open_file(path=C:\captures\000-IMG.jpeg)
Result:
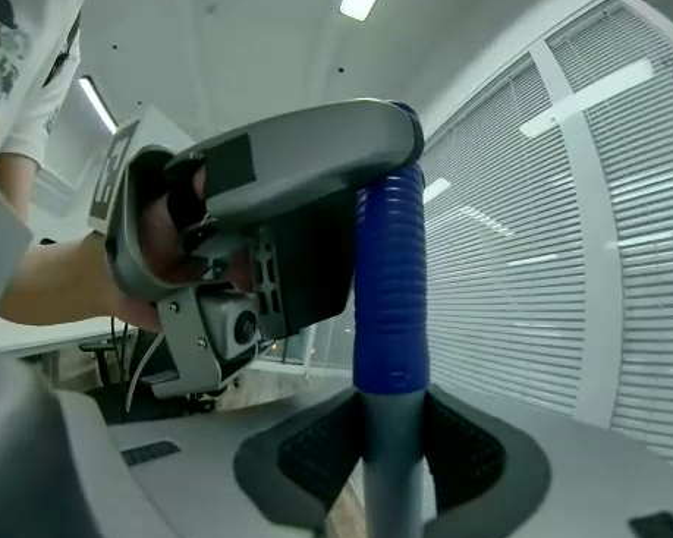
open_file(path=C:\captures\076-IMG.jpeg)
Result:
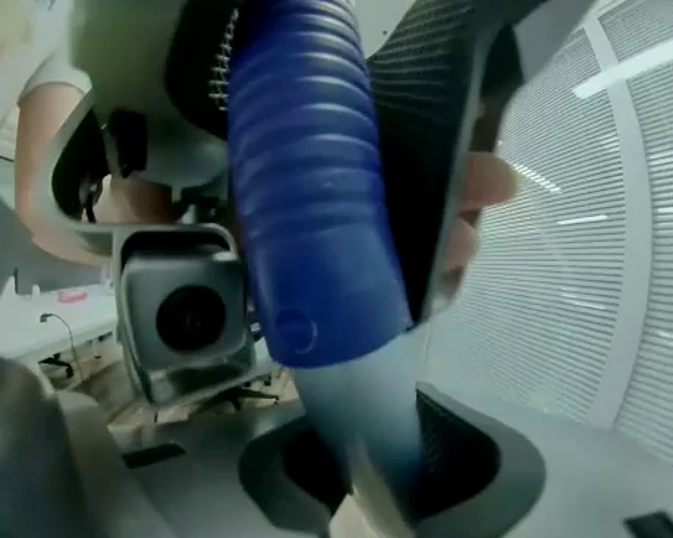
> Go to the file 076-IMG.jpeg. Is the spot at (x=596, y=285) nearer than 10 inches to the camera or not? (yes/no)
no
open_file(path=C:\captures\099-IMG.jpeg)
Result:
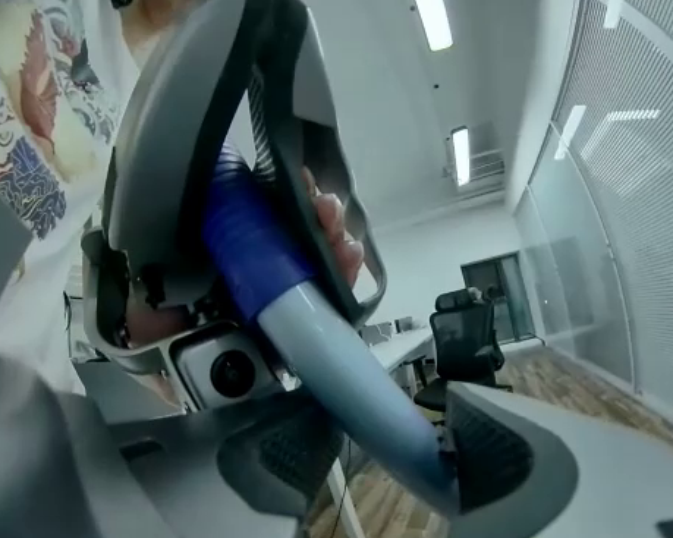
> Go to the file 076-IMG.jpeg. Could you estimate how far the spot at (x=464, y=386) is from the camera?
42.6 inches
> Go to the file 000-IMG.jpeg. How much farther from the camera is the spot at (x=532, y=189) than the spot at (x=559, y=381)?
7.7 inches
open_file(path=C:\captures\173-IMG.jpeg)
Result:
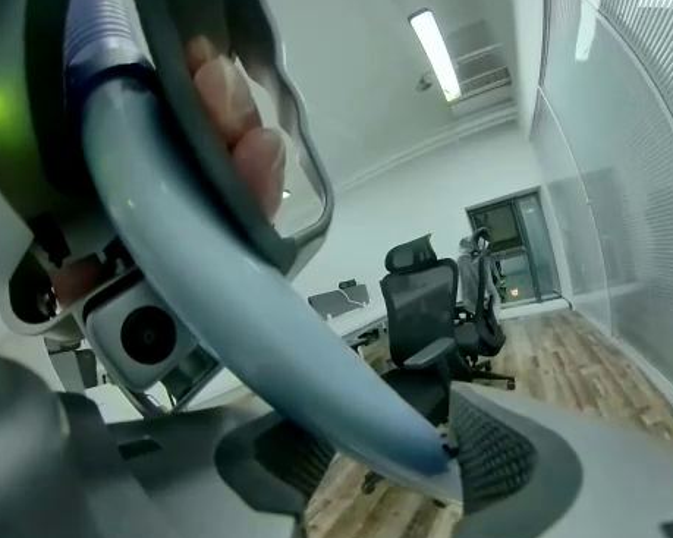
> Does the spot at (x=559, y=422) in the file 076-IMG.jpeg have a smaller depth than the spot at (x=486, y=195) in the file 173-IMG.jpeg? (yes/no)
yes
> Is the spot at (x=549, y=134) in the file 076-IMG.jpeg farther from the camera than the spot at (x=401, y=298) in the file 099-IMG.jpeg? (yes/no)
no
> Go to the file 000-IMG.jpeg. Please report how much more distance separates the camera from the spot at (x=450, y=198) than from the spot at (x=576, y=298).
25.6 inches
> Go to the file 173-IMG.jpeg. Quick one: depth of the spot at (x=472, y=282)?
82.7 inches
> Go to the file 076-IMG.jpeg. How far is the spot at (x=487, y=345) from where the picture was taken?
37.6 inches
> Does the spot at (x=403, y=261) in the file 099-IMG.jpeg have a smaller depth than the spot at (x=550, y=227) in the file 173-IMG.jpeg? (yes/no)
no
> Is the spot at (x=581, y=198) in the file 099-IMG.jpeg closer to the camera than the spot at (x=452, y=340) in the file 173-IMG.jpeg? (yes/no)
no
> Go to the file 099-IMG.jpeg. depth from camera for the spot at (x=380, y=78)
93.7 inches
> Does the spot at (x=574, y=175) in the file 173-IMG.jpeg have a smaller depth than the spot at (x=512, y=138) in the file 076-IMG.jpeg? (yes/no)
no
